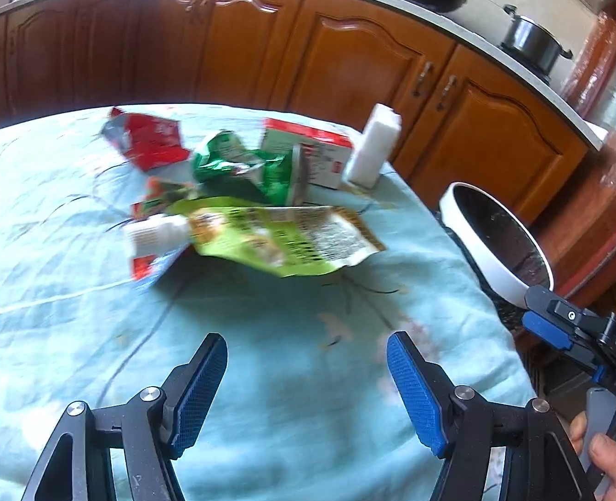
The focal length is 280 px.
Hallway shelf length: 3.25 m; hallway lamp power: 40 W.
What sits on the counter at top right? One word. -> Pot
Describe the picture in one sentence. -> Gripper fingers reach over a table with a light blue cloth, where colourful packets, a red and white box and a white block are gathered, with wooden cabinets behind.
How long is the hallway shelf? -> 3.25 m
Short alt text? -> Packets on a kitchen table
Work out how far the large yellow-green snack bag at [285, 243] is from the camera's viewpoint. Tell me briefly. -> Looks like 16.9 cm.
